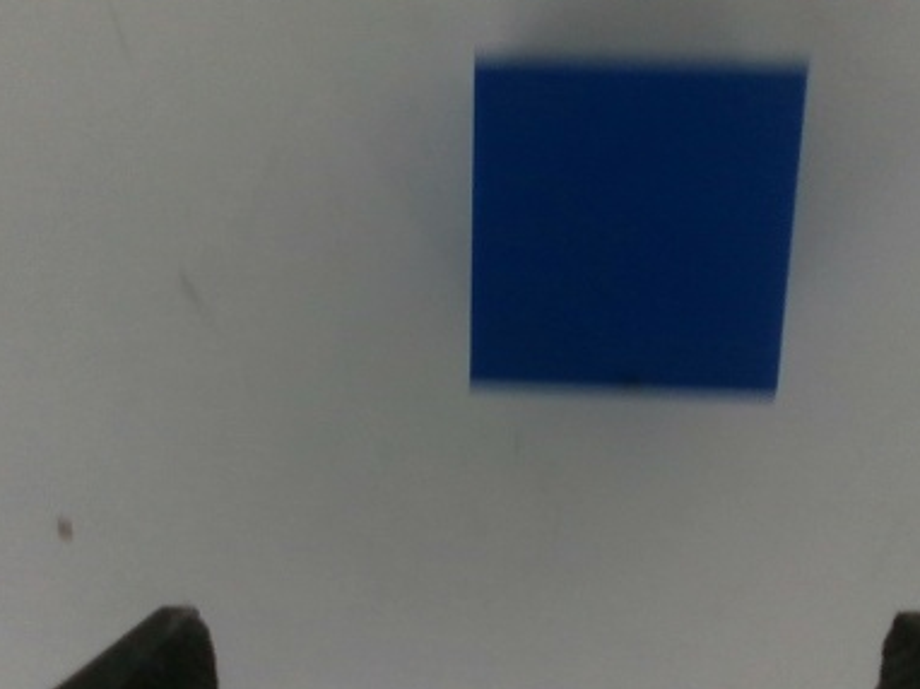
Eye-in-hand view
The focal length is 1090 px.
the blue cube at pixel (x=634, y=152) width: 0.05 m.
